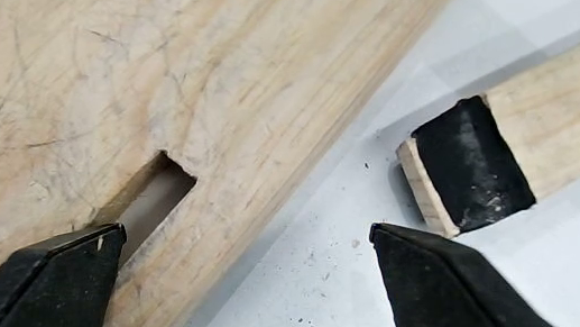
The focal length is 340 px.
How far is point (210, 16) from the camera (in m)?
0.109
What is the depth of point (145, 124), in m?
0.102
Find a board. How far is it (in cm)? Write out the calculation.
Position in the image: (550, 116)
Edge pixels: (500, 86), (551, 194)
Size in pixels = sqrt((551 - 500)^2 + (194 - 86)^2) = 119 px
Actual size ≈ 3.8 cm
Depth = focal length * actual size / size in pixels = 340 * 3.8 / 119 = 10.9 cm
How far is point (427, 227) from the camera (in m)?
0.119
